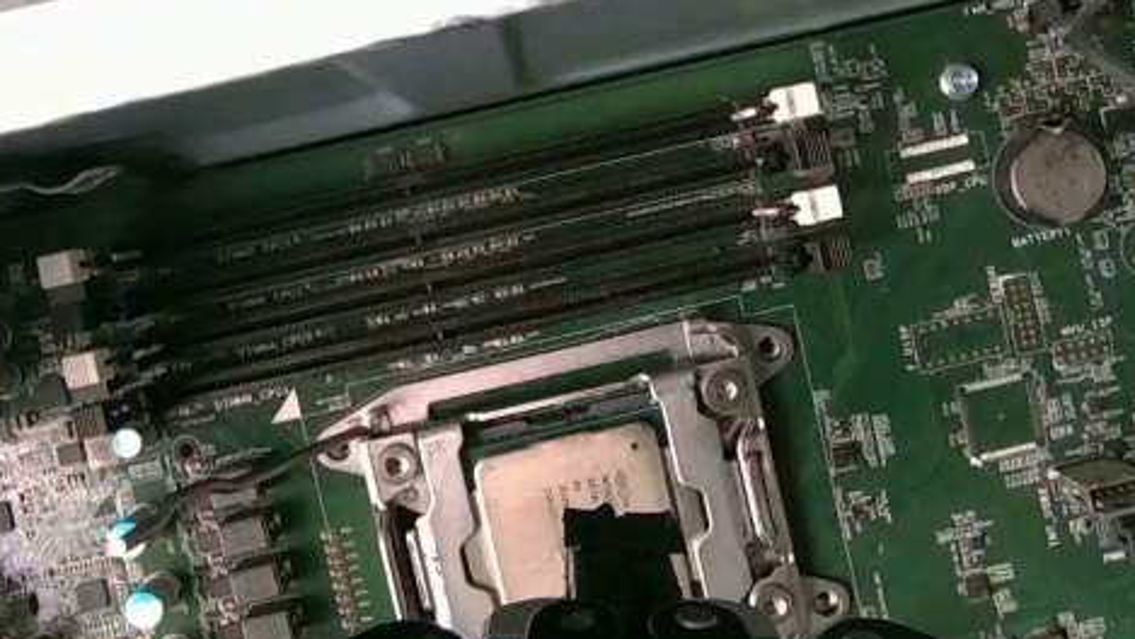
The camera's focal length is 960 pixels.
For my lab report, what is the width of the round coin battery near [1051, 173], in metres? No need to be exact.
0.02
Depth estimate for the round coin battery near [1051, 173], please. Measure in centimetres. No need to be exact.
20
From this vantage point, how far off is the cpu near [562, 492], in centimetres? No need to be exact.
20
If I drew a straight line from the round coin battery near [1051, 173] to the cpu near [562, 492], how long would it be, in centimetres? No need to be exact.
12
